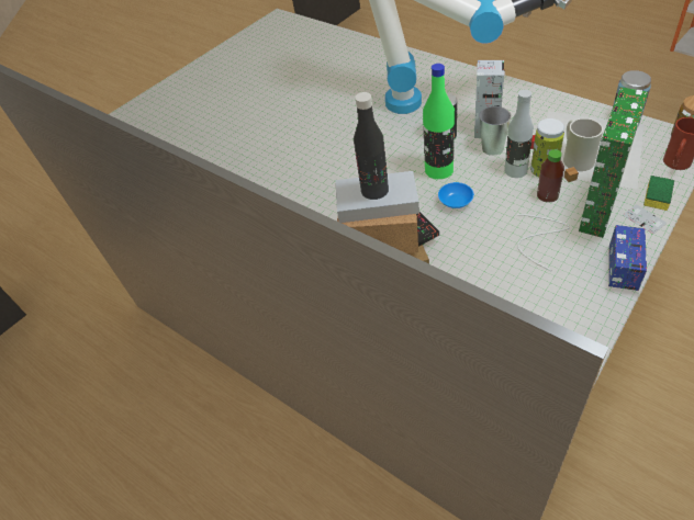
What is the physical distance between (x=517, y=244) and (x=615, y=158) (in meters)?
0.288

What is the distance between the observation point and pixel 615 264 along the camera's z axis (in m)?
1.143

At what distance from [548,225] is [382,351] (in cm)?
51.1

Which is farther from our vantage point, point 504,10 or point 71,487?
point 71,487

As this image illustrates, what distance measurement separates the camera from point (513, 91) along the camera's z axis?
1695 millimetres

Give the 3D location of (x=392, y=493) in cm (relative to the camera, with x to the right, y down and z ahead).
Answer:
(13.7, 68.5, 169.2)

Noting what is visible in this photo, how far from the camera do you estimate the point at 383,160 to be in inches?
45.45

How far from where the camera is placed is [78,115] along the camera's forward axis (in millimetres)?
1322

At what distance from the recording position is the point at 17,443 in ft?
6.500

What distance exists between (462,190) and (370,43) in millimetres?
816

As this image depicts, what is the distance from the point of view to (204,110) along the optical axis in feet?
5.959

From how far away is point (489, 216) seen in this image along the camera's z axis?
1371 millimetres

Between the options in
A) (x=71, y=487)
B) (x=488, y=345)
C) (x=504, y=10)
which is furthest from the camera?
(x=71, y=487)

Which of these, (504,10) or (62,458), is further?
(62,458)

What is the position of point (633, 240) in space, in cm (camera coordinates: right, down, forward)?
(61.0, -4.1, 117.7)

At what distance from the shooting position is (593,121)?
1.396 m

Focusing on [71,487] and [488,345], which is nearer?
[488,345]

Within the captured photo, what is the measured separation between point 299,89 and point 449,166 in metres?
0.631

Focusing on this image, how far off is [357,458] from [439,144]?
38.92 inches

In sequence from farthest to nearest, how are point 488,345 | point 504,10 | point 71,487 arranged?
point 71,487, point 504,10, point 488,345

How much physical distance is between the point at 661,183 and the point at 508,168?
367mm

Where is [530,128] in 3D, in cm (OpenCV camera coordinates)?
(44.1, -31.4, 134.3)

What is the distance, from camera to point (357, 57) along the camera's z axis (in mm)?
1921
